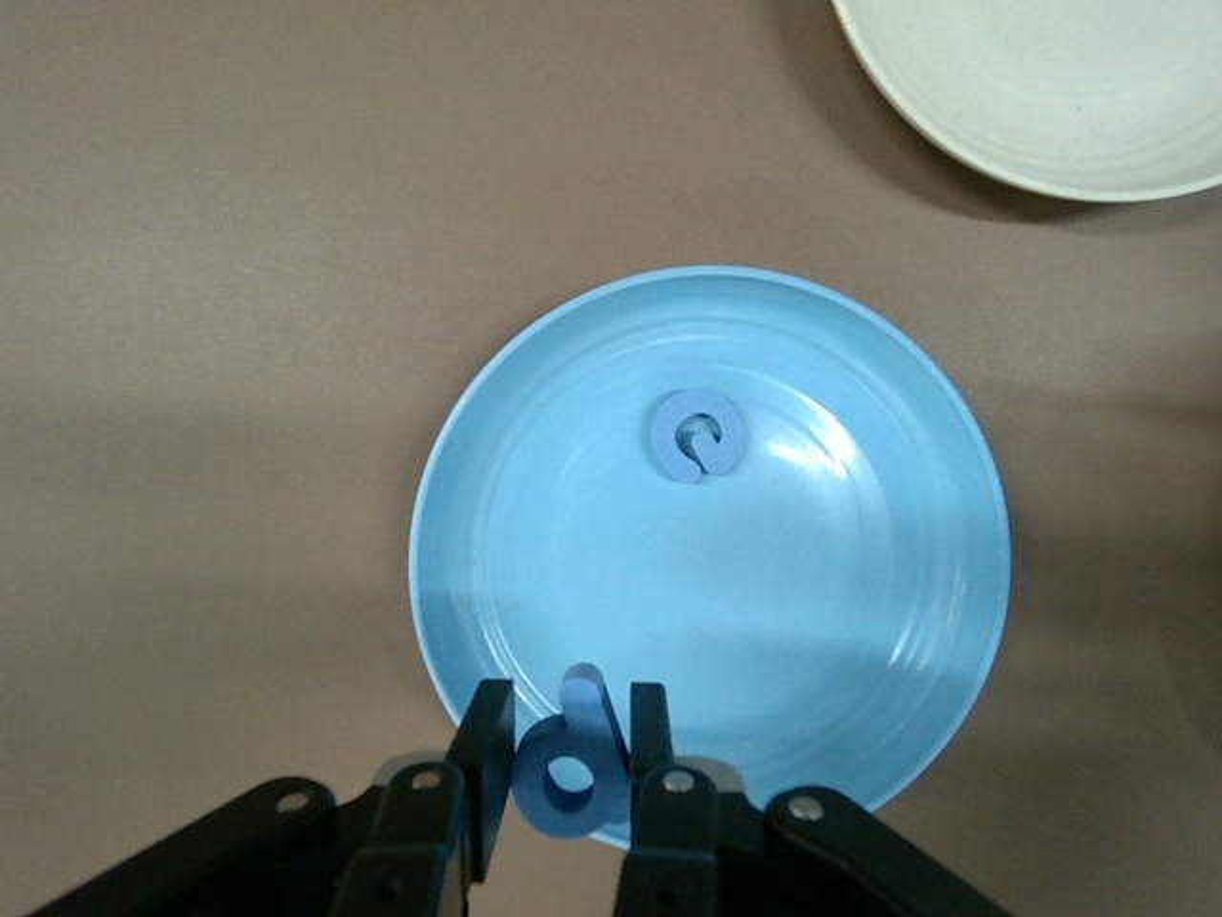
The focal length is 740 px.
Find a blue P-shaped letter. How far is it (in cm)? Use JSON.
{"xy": [583, 736], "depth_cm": 14.8}
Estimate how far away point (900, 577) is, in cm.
26.2
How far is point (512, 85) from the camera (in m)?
0.259
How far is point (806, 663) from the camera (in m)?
0.268
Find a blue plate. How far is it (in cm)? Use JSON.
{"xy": [812, 593], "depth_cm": 26.7}
